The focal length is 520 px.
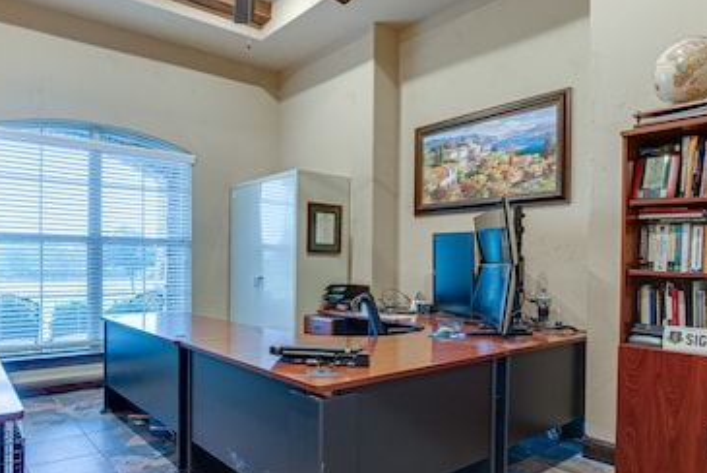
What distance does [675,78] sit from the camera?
2630 millimetres

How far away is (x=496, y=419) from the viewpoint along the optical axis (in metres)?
2.61

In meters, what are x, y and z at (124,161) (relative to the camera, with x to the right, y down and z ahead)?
(-2.16, -0.69, 4.82)

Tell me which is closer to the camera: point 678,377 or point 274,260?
point 678,377

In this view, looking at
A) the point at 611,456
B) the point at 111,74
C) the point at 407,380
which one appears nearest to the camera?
the point at 407,380

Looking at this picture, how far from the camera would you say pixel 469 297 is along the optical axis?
3.69 meters

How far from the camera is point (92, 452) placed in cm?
292

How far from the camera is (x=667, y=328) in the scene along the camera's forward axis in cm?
257

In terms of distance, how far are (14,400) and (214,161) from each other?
13.5 feet

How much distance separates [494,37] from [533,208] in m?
1.36

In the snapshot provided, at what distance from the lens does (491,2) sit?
13.8 ft

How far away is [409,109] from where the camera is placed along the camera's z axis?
15.8ft

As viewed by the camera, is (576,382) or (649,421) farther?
(576,382)

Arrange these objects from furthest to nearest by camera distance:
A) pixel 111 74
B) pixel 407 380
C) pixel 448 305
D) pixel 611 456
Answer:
pixel 111 74, pixel 448 305, pixel 611 456, pixel 407 380

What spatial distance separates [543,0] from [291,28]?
216 centimetres

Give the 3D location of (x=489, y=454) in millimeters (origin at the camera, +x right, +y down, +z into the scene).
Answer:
(650, 1066, 2533)

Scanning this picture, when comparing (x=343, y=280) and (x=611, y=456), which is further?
(x=343, y=280)

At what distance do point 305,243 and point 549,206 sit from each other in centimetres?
198

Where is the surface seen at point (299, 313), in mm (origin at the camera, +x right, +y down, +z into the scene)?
(-490, 683, 4534)

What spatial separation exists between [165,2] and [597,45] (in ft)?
11.2

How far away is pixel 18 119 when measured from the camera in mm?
4212

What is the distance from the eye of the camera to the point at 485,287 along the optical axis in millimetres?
3311

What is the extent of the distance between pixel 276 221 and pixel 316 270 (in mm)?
601
